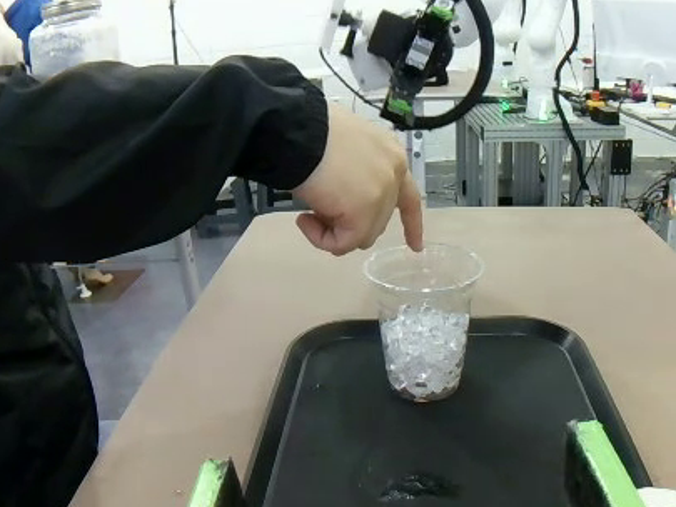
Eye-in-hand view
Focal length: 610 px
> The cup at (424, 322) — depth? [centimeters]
42.6
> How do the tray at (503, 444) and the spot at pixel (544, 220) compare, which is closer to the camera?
tray at (503, 444)
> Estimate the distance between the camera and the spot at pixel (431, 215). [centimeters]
88.4
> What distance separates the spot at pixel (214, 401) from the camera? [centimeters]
49.2
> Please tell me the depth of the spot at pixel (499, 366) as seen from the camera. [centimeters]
50.6
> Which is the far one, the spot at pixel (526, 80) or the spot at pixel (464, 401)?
spot at pixel (526, 80)
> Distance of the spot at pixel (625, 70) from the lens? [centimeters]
233.0
